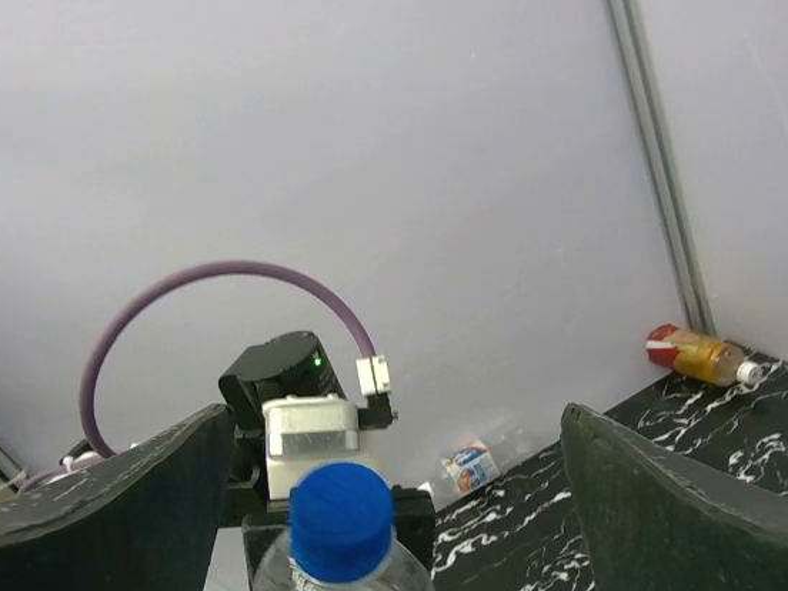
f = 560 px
Input: Which direction, right or left, would the white cap at pixel (748, 371) need to go to end up on the other side of the blue cap at pixel (341, 506) as seen by the camera? Return JSON.
Output: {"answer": "left"}
Input: If the blue cap at pixel (341, 506) and the white cap at pixel (748, 371) were packed into a tray keeping their left-to-right order from the photo, which end would the blue cap at pixel (341, 506) go in, left or right? Return JSON.
Output: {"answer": "left"}
Input: In a depth map coloured red for near and blue for far, would the white cap at pixel (748, 371) be redder than the blue cap at pixel (341, 506)? Return JSON.
Output: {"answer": "no"}
Input: Starting a slow downward pan at the top of the picture, which would a viewer see before the other: the white cap at pixel (748, 371) or the blue cap at pixel (341, 506)? Return JSON.
Output: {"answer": "the white cap"}
Input: In a depth map coloured red for near and blue for far, would the white cap at pixel (748, 371) be redder than the blue cap at pixel (341, 506)? Return JSON.
Output: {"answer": "no"}
